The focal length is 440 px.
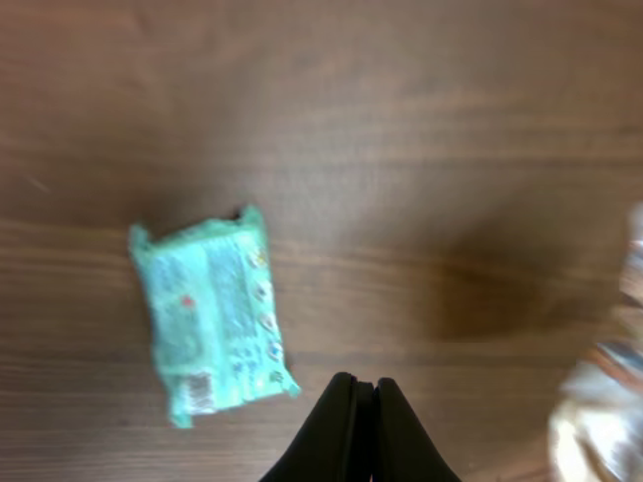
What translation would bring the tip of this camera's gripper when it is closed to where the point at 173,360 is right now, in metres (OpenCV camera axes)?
(-0.093, 0.035, 0.163)

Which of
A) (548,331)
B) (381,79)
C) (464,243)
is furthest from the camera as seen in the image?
(548,331)

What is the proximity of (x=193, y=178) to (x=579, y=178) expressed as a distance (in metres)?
0.28

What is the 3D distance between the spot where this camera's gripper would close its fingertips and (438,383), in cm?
24.5

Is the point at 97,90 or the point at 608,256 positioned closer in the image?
the point at 97,90

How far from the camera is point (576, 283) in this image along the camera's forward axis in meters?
0.33

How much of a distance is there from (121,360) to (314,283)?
4.86 inches

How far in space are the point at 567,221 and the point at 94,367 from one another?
0.34 metres

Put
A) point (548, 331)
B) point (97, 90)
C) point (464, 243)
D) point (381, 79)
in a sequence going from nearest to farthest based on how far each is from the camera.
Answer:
1. point (97, 90)
2. point (381, 79)
3. point (464, 243)
4. point (548, 331)

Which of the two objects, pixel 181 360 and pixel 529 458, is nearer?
pixel 181 360

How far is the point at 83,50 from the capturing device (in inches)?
9.84

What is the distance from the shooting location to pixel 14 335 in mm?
258

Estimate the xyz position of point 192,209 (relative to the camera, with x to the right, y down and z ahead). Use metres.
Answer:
(-0.076, -0.019, 0.269)

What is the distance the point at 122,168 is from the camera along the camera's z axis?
26.0 cm

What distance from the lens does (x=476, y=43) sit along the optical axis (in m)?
0.29

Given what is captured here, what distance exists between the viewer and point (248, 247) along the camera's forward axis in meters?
0.25

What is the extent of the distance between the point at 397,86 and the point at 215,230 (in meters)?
0.15

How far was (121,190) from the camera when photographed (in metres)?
0.26

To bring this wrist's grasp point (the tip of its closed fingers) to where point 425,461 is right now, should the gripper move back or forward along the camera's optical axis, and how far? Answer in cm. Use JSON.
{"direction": "back", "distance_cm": 3.7}

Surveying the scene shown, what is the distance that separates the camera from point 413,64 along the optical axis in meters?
0.29

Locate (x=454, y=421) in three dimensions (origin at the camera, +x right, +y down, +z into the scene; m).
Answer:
(0.101, 0.137, 0.321)

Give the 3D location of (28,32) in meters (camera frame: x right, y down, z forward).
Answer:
(-0.153, -0.110, 0.244)

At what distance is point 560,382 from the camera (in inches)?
13.33

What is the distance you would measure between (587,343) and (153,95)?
0.37 meters

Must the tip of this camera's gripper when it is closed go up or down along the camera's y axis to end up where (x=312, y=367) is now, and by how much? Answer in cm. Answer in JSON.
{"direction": "down", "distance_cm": 5.1}

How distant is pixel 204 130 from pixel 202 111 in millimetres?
11
